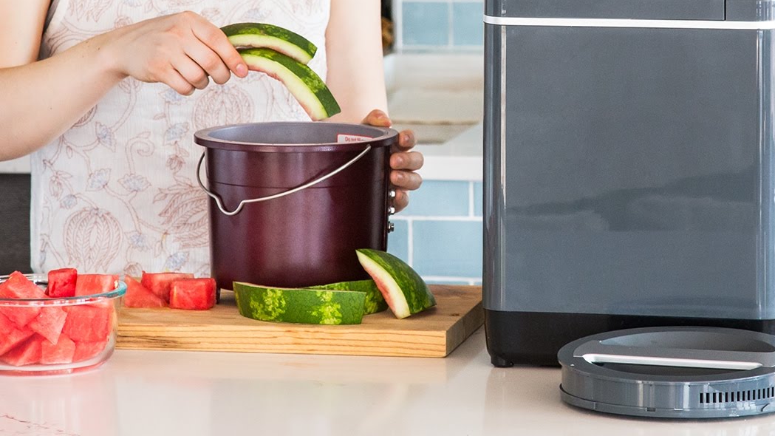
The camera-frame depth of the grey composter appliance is 193cm.
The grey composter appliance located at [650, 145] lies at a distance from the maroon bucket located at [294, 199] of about 37cm.
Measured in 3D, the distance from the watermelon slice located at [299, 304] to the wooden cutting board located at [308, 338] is 4cm.
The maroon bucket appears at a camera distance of 205cm.
